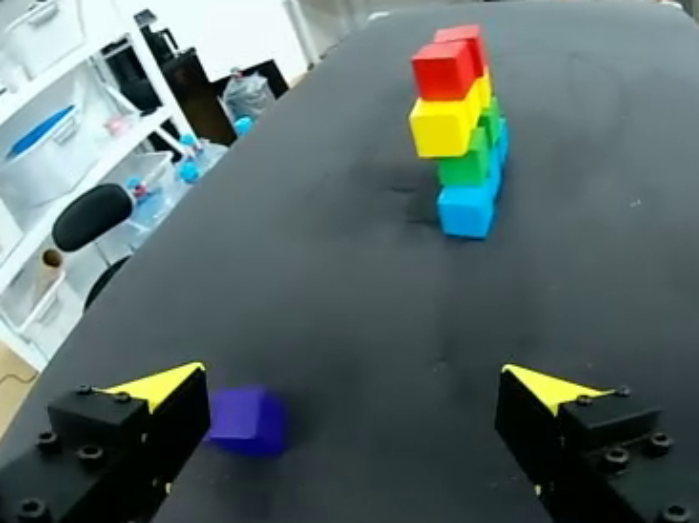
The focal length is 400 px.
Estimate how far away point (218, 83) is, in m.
2.168
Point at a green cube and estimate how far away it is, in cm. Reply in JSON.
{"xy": [466, 168], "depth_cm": 25.5}
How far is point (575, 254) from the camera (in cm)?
23.0
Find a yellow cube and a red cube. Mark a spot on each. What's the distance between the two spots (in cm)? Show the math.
Yellow cube: at (440, 125), depth ≈ 23.3 cm
Red cube: at (470, 33), depth ≈ 24.3 cm
Gap in the image plane ≈ 7.5 cm
Depth gap = 24.3 - 23.3 = 1.0 cm
Straight-line distance = √(gap in the image plane² + depth gap²) = √(7.5² + 1.0²) = 7.6 cm
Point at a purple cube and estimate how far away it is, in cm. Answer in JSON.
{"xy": [245, 415], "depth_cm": 18.6}
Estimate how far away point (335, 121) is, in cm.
47.6
